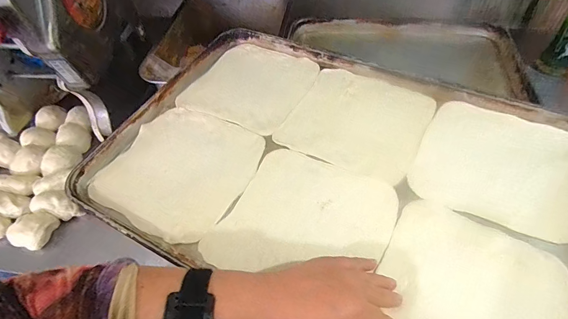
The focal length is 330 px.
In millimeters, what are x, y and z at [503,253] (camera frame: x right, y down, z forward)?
(238, 101, 358)

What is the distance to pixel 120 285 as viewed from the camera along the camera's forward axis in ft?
0.843

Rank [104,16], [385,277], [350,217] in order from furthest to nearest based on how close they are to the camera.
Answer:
[104,16]
[350,217]
[385,277]

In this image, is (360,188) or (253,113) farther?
(253,113)

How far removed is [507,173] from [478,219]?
0.085 m

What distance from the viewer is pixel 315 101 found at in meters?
0.528

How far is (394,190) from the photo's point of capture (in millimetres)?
414

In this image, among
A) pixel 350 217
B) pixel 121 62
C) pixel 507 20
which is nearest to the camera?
pixel 350 217

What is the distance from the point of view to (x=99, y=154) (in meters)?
0.470

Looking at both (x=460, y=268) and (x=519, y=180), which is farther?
(x=519, y=180)

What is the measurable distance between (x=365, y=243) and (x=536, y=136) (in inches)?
11.27

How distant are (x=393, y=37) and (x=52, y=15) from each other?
594mm

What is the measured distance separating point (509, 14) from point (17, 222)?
123.5cm

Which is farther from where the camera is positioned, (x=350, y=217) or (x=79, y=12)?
(x=79, y=12)

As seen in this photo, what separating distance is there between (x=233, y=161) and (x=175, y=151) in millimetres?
86

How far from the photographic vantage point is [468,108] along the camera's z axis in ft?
1.556

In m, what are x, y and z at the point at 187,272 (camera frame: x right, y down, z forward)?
(-0.082, 0.096, 0.286)

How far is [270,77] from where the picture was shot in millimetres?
566

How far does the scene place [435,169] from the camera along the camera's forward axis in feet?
1.401

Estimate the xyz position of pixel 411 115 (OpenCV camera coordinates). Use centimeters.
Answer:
(18.6, -6.4, 48.4)

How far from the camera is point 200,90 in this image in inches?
21.99

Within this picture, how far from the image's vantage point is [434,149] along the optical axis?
1.462 ft

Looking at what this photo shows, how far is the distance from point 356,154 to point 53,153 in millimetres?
597
